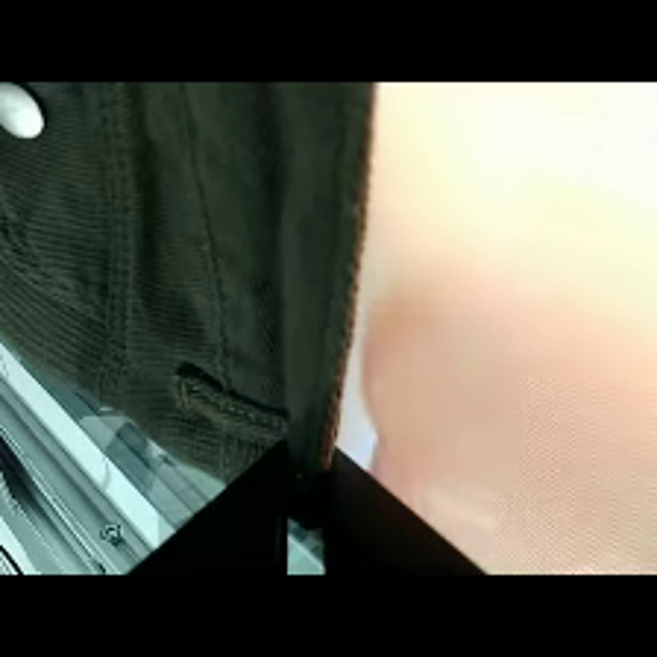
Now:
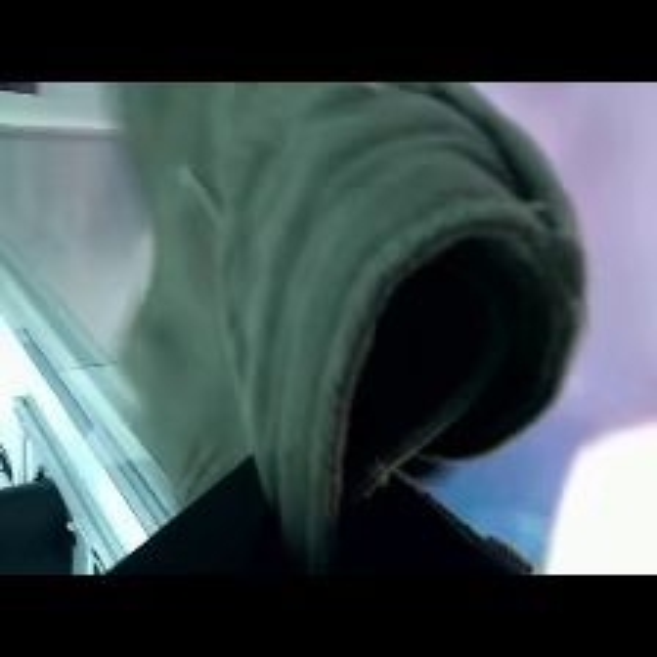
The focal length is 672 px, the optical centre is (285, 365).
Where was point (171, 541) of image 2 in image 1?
on the gripper
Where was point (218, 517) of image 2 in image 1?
on the gripper
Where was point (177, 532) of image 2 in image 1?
on the gripper
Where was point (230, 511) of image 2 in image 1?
on the gripper
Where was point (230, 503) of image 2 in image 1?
on the gripper
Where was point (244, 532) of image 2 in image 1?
on the gripper
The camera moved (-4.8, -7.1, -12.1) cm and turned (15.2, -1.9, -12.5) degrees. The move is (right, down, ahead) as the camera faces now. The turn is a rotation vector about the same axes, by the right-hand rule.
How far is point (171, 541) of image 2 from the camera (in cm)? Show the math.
In image 1: it moves with the camera, so can't triangulate
Estimated depth ≈ 11.3 cm
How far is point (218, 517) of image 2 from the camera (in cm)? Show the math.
In image 1: it moves with the camera, so can't triangulate
Estimated depth ≈ 12.1 cm
